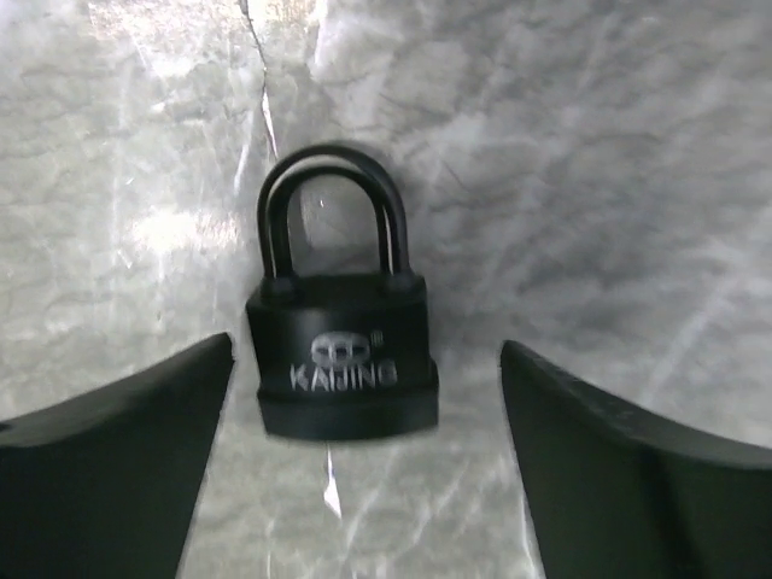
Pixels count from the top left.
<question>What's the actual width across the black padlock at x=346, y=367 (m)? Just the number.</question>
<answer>0.05</answer>
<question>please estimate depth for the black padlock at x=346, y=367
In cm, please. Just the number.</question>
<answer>14</answer>
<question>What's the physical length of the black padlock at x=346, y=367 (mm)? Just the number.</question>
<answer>87</answer>
